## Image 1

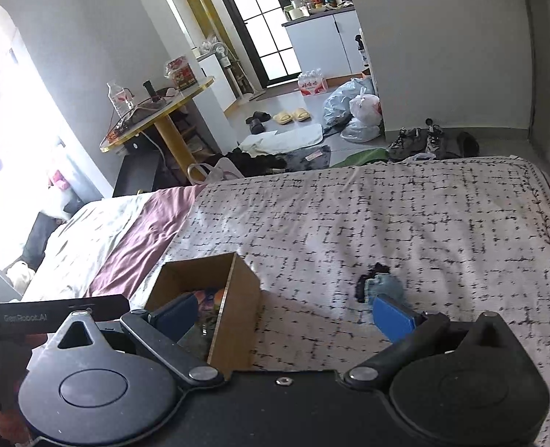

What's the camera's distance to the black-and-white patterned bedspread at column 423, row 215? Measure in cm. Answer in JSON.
{"result_cm": 42.5}
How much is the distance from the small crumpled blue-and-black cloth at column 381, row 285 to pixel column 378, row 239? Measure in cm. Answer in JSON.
{"result_cm": 11.1}
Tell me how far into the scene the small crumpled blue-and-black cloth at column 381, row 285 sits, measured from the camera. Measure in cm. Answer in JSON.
{"result_cm": 33.5}
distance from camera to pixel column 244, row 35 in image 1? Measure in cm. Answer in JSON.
{"result_cm": 267.1}
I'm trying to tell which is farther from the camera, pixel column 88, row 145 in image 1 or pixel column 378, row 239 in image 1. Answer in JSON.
{"result": "pixel column 88, row 145 in image 1"}
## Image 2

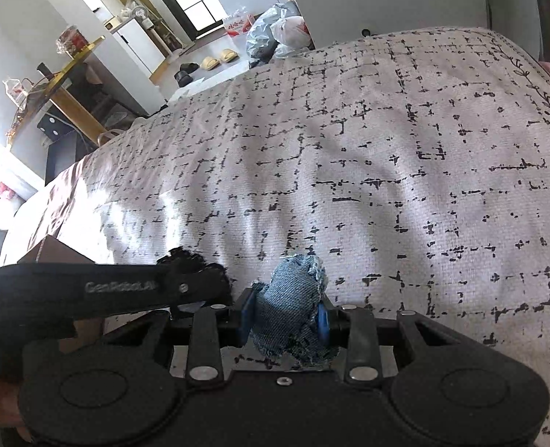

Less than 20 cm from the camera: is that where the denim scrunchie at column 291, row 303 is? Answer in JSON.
{"result": true}
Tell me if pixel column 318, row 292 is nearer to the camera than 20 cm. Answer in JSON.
{"result": true}
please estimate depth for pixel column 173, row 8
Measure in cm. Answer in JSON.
{"result_cm": 216.5}
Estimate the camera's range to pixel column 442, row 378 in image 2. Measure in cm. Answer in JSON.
{"result_cm": 4.7}
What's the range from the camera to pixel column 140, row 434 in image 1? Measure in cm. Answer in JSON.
{"result_cm": 3.4}
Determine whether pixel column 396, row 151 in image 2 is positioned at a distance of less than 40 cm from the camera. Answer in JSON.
{"result": true}
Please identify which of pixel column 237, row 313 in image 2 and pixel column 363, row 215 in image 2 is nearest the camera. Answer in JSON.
{"result": "pixel column 237, row 313 in image 2"}
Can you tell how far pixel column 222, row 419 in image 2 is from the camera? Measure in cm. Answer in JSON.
{"result_cm": 4.2}
